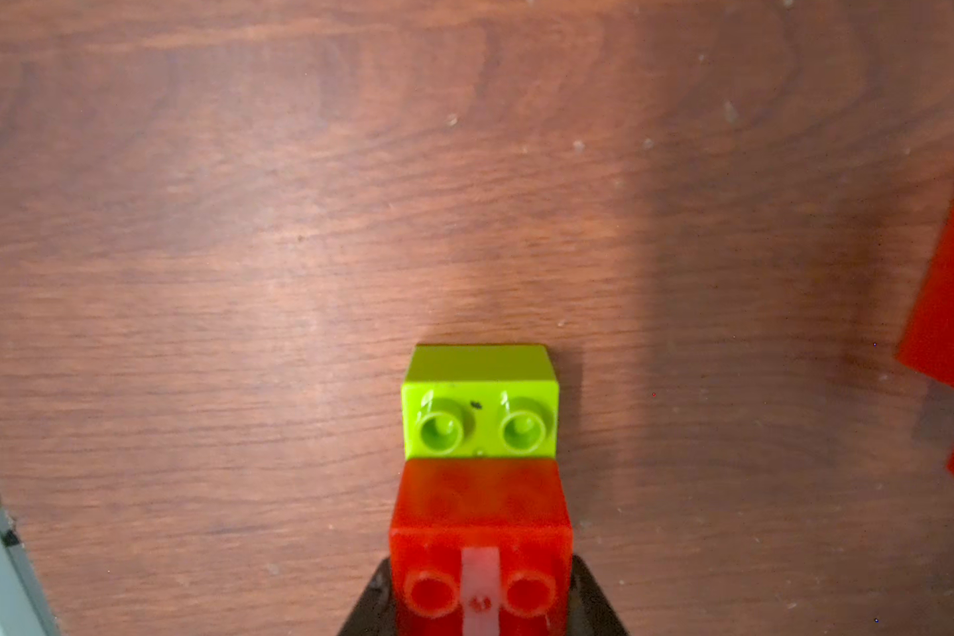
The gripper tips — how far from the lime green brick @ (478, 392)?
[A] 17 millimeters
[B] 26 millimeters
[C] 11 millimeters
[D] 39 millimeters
D

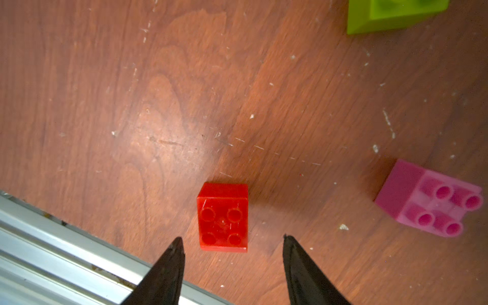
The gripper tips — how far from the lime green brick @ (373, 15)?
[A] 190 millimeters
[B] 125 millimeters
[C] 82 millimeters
B

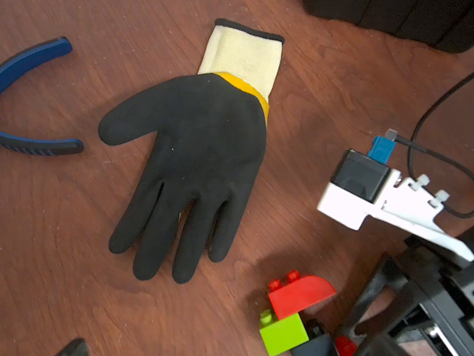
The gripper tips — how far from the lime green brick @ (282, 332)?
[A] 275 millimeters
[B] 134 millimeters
B

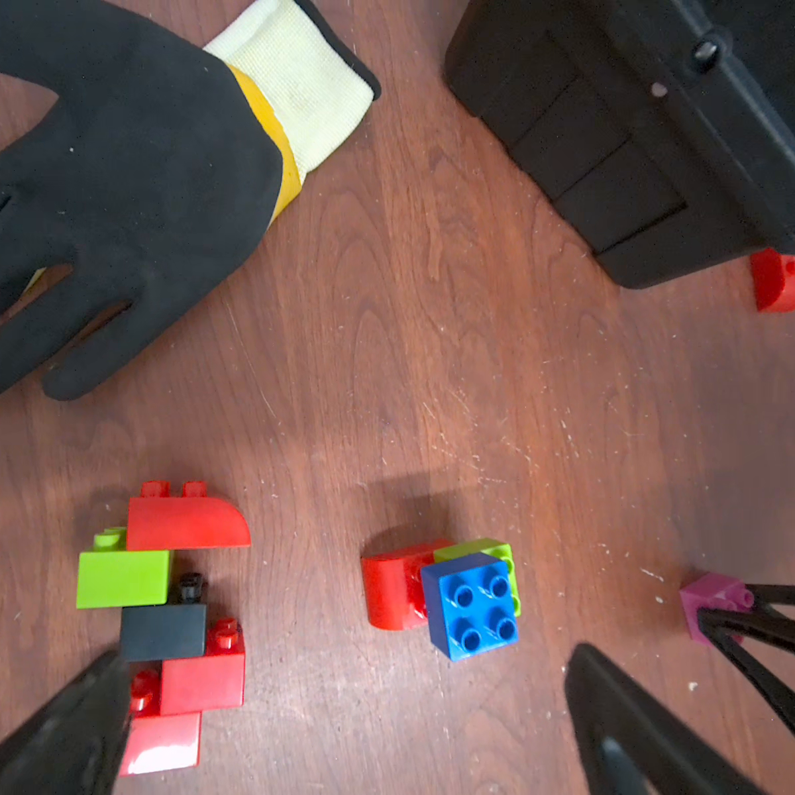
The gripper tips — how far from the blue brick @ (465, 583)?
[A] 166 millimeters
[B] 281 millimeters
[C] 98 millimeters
C

